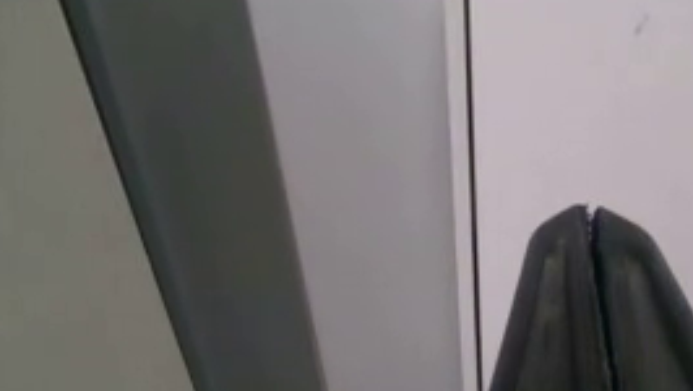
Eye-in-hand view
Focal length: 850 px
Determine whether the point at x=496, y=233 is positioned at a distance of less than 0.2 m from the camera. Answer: no
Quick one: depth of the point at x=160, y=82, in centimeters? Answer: It's about 51.1 cm away.
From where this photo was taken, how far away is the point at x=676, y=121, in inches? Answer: 16.5 in, roughly.
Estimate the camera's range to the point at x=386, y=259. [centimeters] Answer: I'd say 83.8 cm.
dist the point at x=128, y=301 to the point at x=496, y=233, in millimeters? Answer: I'd say 215 mm.
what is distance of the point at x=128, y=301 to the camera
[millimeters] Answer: 525 mm, roughly.
